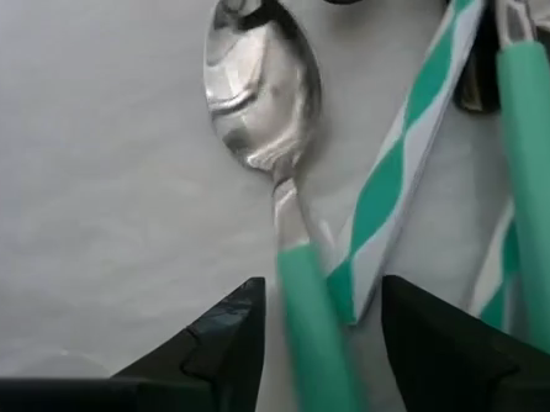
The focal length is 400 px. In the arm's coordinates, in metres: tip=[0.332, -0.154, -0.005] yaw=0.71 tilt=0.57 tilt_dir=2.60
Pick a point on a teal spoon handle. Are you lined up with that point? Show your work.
Teal spoon handle: pixel (308, 322)
Going straight down, the gripper lands at: (317, 295)
Offset right in the picture ~ -0.001 m
Offset up in the picture ~ -0.007 m
Picture right, in the arm's axes = (cos(yaw), sin(yaw)) = (cos(0.71), sin(0.71)) = (0.758, 0.652)
Picture up, in the arm's axes = (-sin(yaw), cos(yaw)) = (-0.652, 0.758)
Move = offset right * picture right + offset up * picture up = -0.001 * (0.758, 0.652) + (-0.007) * (-0.652, 0.758) = (0.004, -0.006) m
Goal = tip + move = (0.332, -0.154) + (0.004, -0.006) = (0.336, -0.160) m
Length of the move = sqrt(0.004**2 + (-0.006)**2) = 0.007 m
Lined up (within 0.02 m)? 0.007 < 0.02, so yes
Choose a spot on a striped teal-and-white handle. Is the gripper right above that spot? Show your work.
Striped teal-and-white handle: pixel (401, 162)
Going straight down, the gripper lands at: (317, 295)
Offset right in the picture ~ 0.023 m
Offset up in the picture ~ 0.032 m
Picture right, in the arm's axes = (cos(yaw), sin(yaw)) = (cos(0.71), sin(0.71)) = (0.758, 0.652)
Picture up, in the arm's axes = (-sin(yaw), cos(yaw)) = (-0.652, 0.758)
Move = offset right * picture right + offset up * picture up = 0.023 * (0.758, 0.652) + 0.032 * (-0.652, 0.758) = (-0.003, 0.039) m
Goal = tip + move = (0.332, -0.154) + (-0.003, 0.039) = (0.329, -0.115) m
Length of the move = sqrt((-0.003)**2 + 0.039**2) = 0.039 m
Lined up (within 0.02 m)? 0.039 >= 0.02, so no
